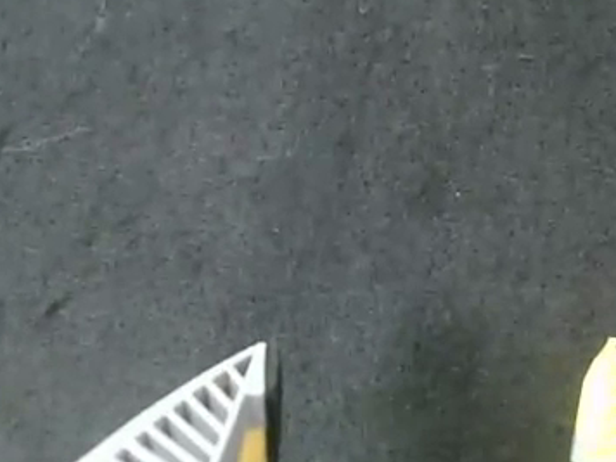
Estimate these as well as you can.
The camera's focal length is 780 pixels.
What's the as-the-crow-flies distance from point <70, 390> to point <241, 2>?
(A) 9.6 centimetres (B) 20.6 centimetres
A
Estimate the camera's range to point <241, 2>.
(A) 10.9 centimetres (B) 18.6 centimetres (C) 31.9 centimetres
B
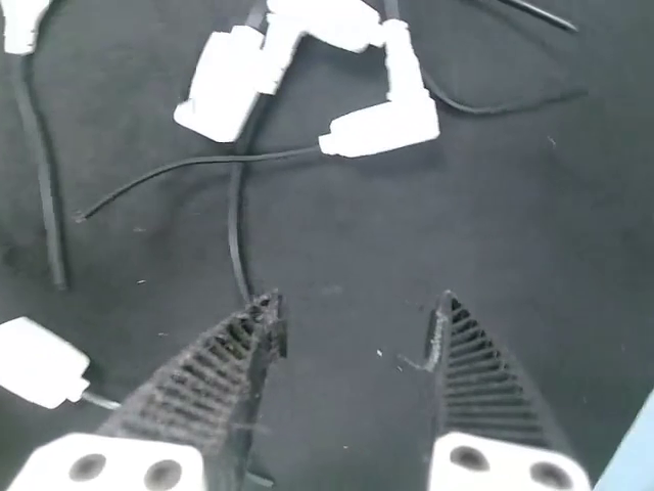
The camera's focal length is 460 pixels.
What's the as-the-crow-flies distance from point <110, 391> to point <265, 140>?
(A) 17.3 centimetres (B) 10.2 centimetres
A
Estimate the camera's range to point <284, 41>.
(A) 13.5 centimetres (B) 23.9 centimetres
B
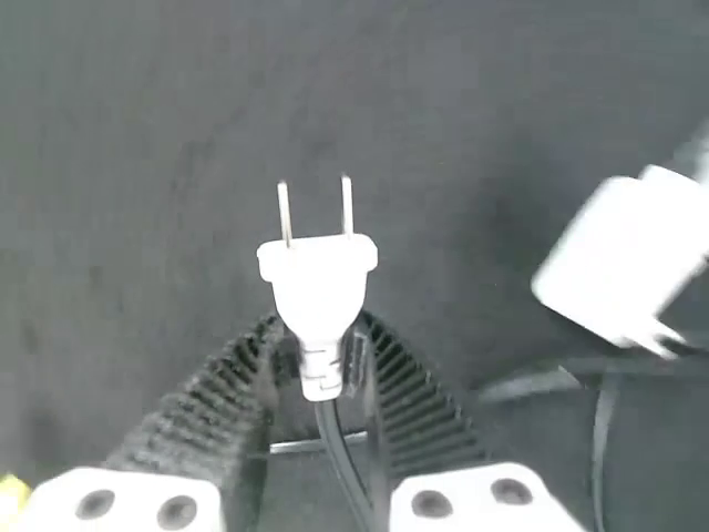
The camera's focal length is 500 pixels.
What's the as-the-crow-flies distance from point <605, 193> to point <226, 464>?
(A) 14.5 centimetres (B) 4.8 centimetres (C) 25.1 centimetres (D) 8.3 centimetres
A
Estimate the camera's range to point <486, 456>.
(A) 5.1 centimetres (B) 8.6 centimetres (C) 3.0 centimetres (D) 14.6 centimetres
B
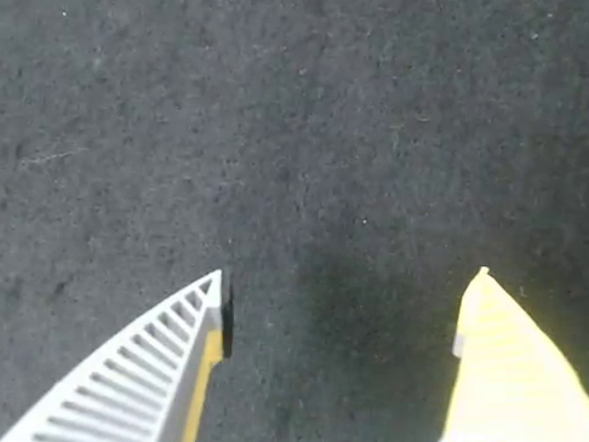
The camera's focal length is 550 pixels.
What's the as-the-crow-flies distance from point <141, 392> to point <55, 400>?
1.3 centimetres
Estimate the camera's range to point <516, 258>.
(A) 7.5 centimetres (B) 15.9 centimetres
B
